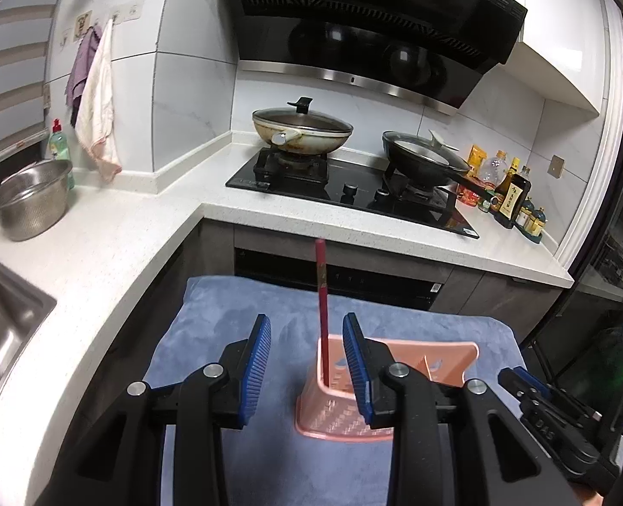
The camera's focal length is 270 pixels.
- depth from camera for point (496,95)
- The camera is 81.7 cm from point (496,95).
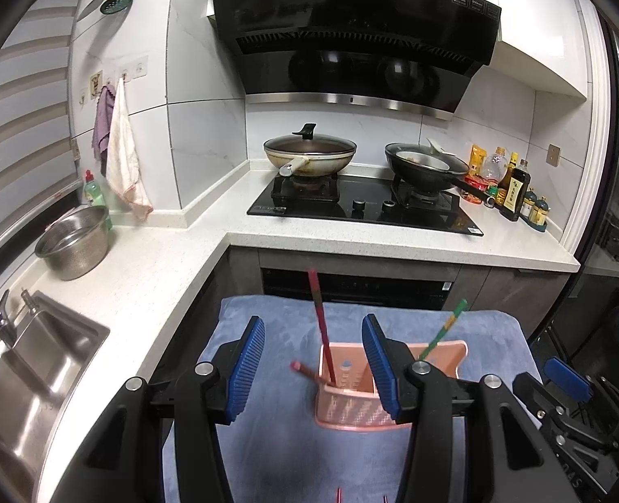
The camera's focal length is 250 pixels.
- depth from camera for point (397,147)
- The camera is 84.2 cm from point (397,147).
